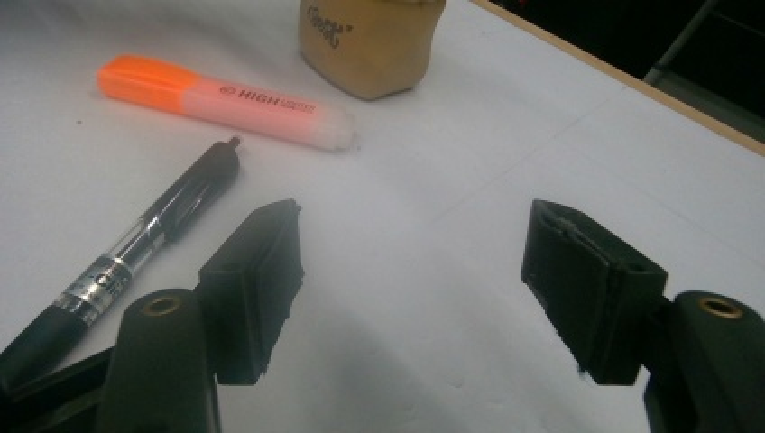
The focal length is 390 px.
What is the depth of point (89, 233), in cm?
13.7
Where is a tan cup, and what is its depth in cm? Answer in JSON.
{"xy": [365, 36], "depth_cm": 20.6}
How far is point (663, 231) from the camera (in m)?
0.209
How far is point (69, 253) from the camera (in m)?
0.130
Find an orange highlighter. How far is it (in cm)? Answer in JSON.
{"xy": [141, 80], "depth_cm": 18.1}
